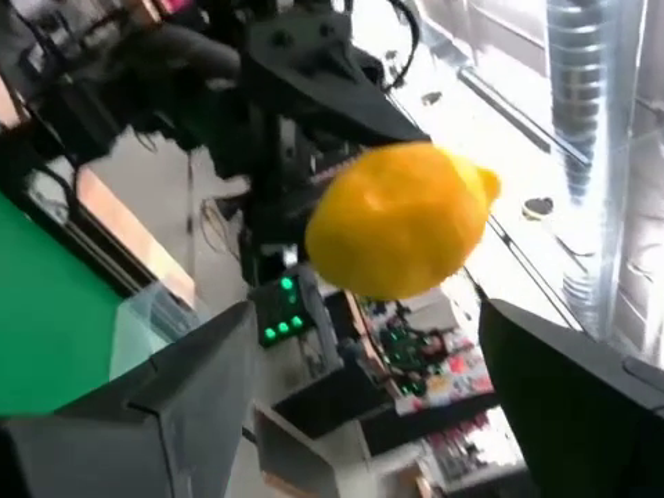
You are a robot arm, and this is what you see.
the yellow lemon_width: 5.1 cm
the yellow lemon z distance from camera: 13.9 cm
